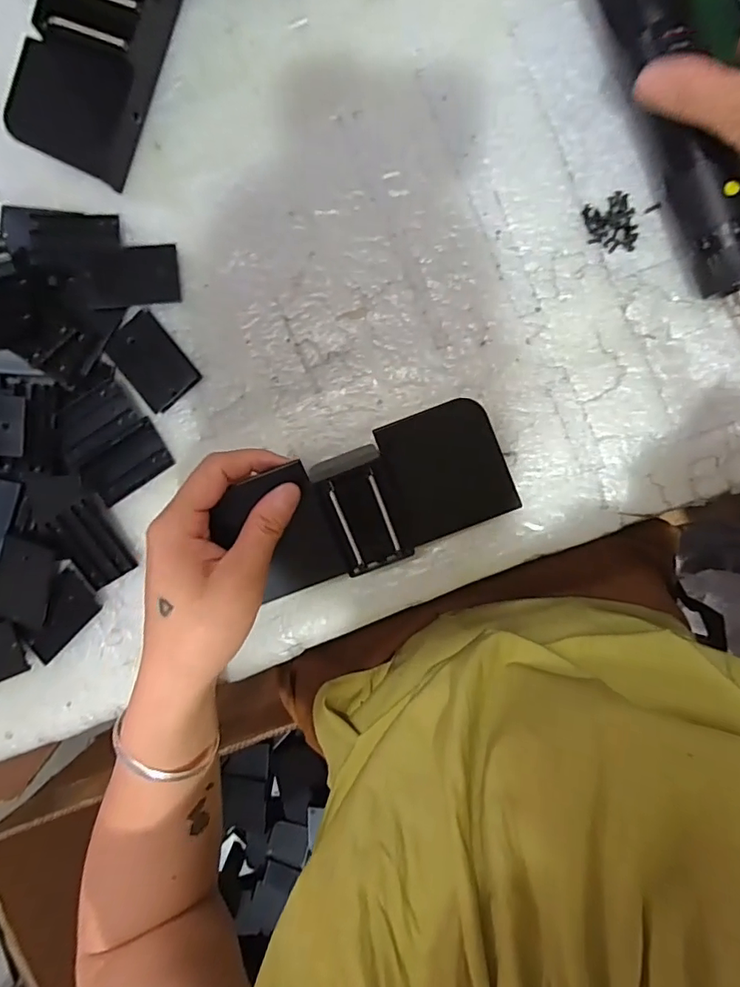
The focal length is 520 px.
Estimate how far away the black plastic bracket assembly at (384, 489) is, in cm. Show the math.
Opposite edges: (218, 546), (497, 437)
Real size: about 16.4 cm
Apparent size = sqrt((497 - 218)^2 + (546 - 437)^2) = 300 px
Distance from the camera = focal length * real size / apparent size = 520 * 16.4 / 300 = 28.4 cm
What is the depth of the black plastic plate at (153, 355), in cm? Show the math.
Opposite edges: (121, 325), (181, 397)
Real size: about 5.8 cm
Apparent size = sqrt((181 - 121)^2 + (397 - 325)^2) = 94 px
Distance from the camera = focal length * real size / apparent size = 520 * 5.8 / 94 = 32.1 cm
